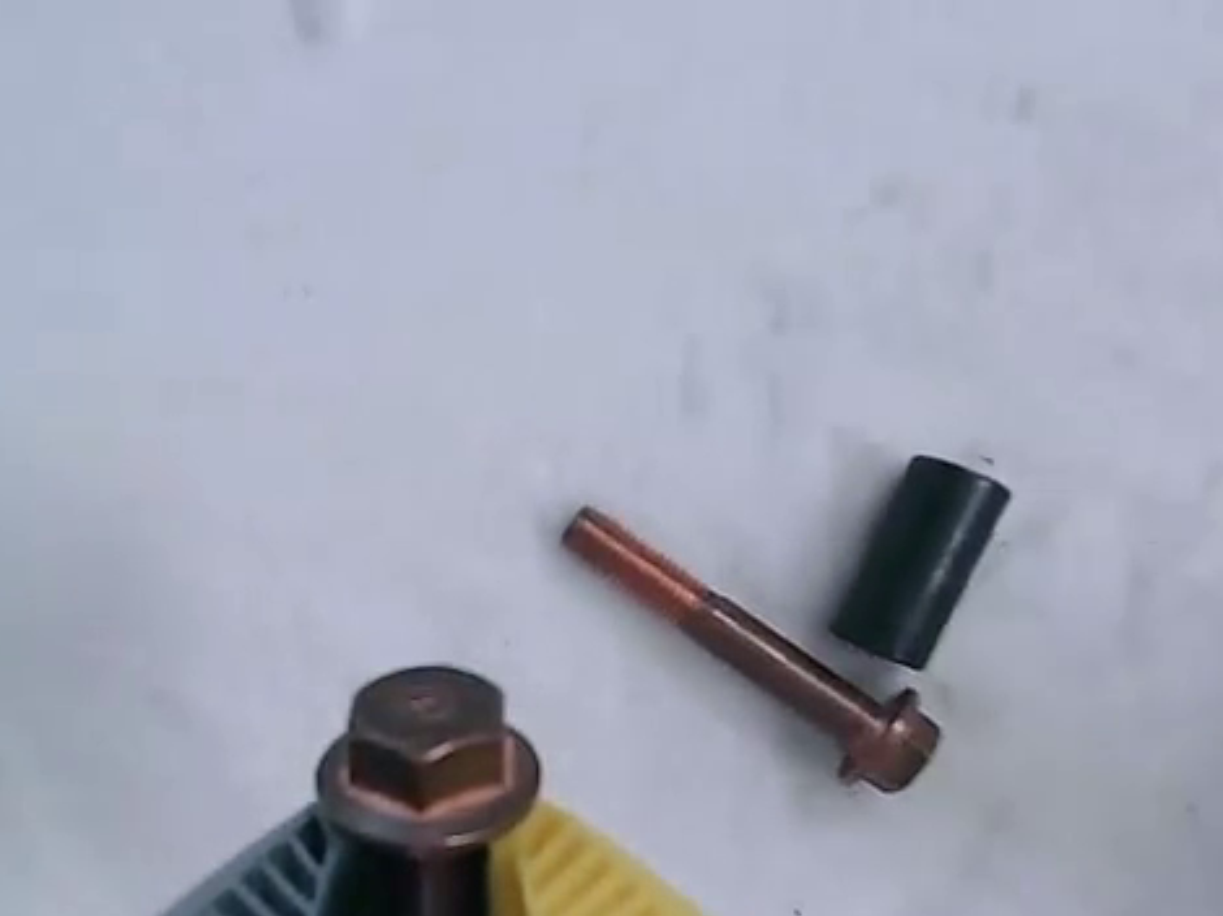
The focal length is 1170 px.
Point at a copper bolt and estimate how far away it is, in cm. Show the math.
Position in the image: (891, 740)
Edges: (619, 587), (924, 761)
Size in the image = sqrt((924 - 619)**2 + (761 - 587)**2) = 351 px
True size ~ 6.0 cm
Distance = focal length * true size / size in the image = 1170 * 6.0 / 351 = 20.0 cm
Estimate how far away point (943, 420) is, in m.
0.21
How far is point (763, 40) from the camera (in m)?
0.21
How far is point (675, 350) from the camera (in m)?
0.21
